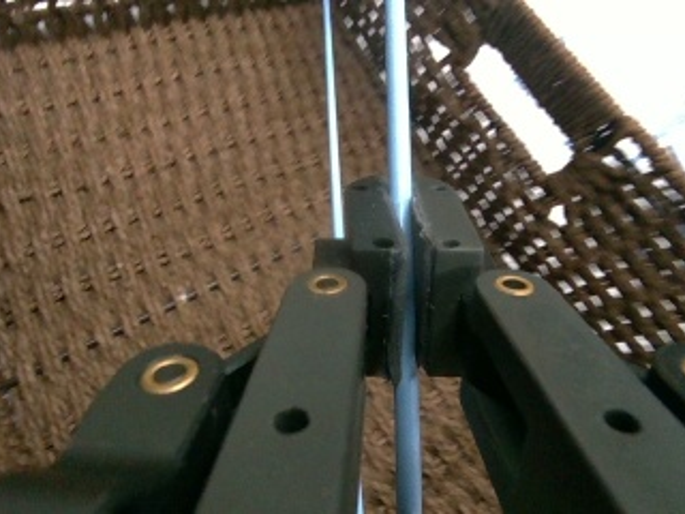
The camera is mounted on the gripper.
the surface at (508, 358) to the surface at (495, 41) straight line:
216mm
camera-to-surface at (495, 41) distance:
234mm
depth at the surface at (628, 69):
429mm
